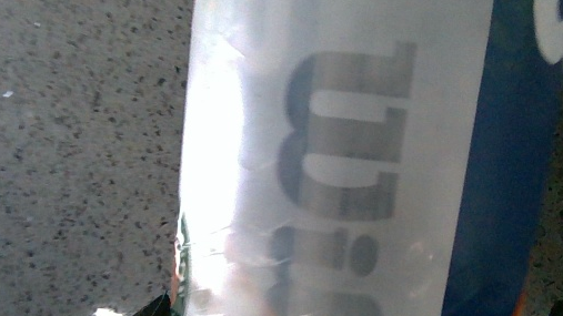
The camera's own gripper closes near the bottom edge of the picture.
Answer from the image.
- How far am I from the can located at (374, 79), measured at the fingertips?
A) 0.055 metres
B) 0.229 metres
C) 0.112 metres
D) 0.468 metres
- A
